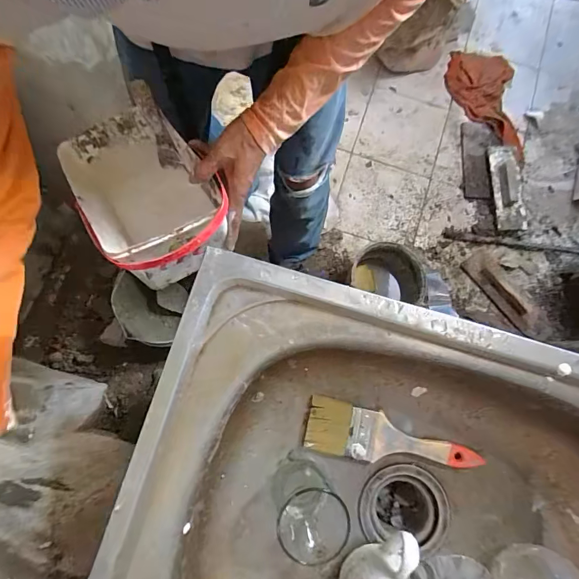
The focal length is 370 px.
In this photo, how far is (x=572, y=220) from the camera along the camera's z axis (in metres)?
1.394

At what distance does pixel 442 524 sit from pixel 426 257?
98.4 cm

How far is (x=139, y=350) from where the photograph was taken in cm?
113.9

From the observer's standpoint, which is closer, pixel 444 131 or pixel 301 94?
pixel 301 94

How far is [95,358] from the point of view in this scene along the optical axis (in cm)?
112.1

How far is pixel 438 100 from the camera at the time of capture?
1433mm

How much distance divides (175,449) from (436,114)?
59.47 inches

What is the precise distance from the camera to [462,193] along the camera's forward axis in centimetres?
134.6

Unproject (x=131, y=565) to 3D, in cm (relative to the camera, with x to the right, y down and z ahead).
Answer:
(-13.8, 24.1, 32.7)

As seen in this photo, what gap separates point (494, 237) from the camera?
129.5 centimetres

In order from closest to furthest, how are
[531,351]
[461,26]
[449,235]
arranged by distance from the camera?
[531,351] → [449,235] → [461,26]

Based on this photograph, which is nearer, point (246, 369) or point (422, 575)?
point (422, 575)

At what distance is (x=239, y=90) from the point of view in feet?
4.539

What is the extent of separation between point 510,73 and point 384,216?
2.632 feet

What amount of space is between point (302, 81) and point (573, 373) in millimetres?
428

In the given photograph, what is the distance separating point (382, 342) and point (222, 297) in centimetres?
16.3

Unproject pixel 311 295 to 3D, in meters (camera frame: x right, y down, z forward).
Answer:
(0.022, 0.006, 0.366)

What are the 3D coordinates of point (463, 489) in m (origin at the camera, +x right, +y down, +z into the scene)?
(0.212, 0.245, 0.458)

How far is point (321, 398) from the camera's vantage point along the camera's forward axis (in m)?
0.456

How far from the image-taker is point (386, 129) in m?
1.402

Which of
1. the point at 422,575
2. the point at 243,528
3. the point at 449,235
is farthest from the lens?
the point at 449,235

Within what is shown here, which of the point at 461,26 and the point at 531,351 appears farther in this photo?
the point at 461,26

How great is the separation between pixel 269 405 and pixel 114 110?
3.702 feet
